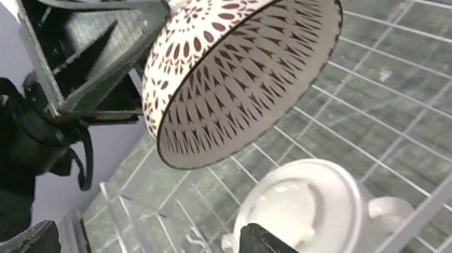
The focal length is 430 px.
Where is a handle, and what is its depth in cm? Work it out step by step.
Position in the image: (391, 212)
Opposite edges: (380, 221), (398, 198)
Span in the image = √((398 − 380)² + (221 − 198)²) = 29 px
Real span ≈ 1.8 cm
Depth = focal length × real span / span in the image = 430 × 1.8 / 29 = 26.7 cm
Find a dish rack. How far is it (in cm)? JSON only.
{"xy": [402, 108], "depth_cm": 37.9}
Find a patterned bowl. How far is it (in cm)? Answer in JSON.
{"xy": [245, 46], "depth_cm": 24.7}
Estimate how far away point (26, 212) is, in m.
0.363
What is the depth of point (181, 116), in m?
0.245
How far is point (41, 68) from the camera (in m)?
0.254
